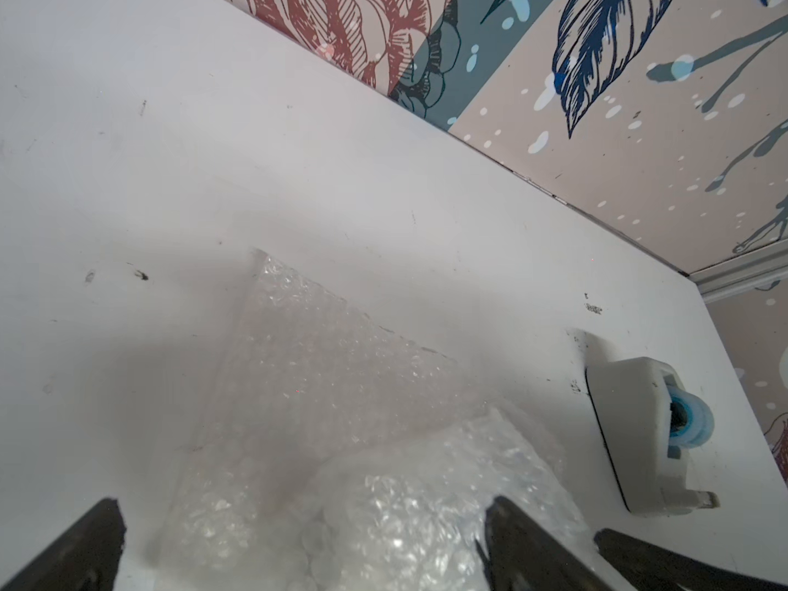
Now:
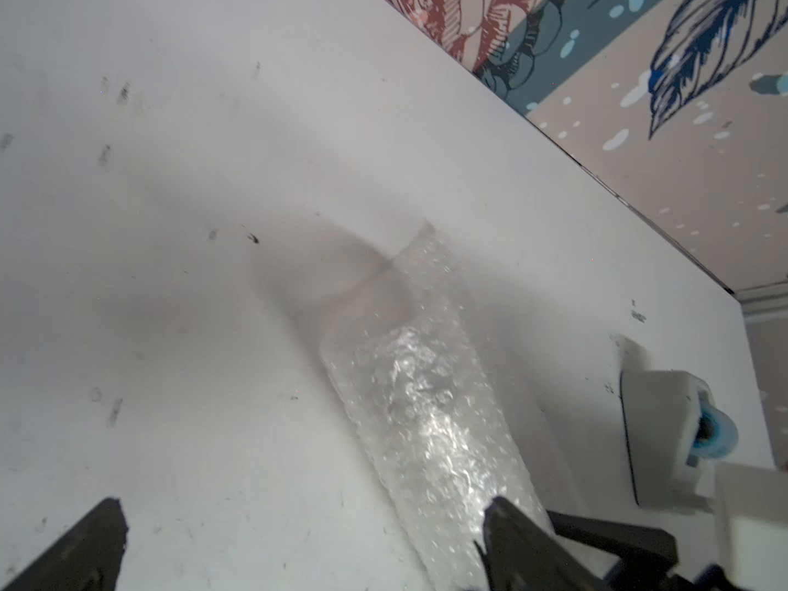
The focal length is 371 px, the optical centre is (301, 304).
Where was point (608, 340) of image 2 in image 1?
[565, 336]
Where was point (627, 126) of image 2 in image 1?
[546, 128]
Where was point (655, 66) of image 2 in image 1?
[557, 69]
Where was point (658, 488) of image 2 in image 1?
[645, 488]
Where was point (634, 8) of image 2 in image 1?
[523, 18]
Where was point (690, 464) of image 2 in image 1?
[672, 456]
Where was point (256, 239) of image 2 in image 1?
[144, 276]
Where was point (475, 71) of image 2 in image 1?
[390, 94]
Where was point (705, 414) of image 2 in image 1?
[675, 399]
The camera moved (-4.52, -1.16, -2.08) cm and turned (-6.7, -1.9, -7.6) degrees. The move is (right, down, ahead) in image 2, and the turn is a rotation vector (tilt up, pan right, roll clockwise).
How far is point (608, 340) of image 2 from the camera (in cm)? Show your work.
Match in image 1: (565, 336)
Lens distortion: small
With the camera's turn undone = (565, 336) rotated by (6.7, 1.9, 7.6) degrees = (578, 329)
Parallax in x = 578 - 608 = -30 px
Pixels from centre = 578 - 301 = 277 px
Depth = (focal length · move right - pixels from centre · move ahead) / parallax = (371 · (-4.52) - 277 · (-2.08)) / (-30) = (-1676.92 - (-576.16)) / (-30) = -1100.76 / (-30) = 36.7 cm
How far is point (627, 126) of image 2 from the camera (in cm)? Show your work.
Match in image 1: (546, 128)
Lens distortion: small, but non-square pixels can throw off triangulation
Depth by eye ≈ 43.2 cm
